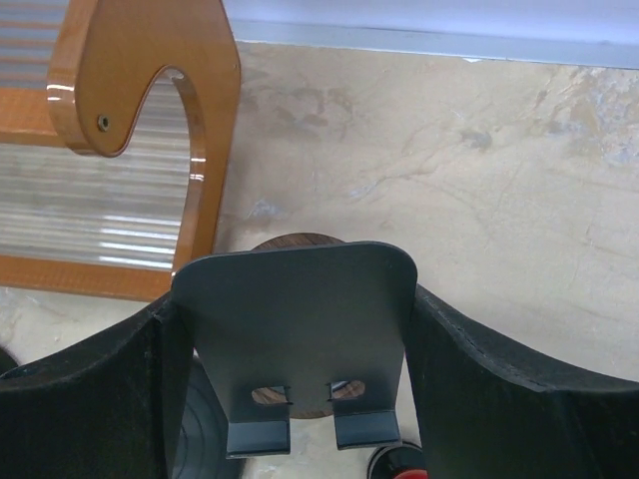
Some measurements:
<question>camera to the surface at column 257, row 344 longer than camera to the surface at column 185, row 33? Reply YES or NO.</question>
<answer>NO</answer>
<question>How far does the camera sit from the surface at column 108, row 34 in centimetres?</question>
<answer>15.2 centimetres</answer>
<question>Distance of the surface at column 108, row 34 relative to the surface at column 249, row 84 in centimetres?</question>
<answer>19.1 centimetres</answer>
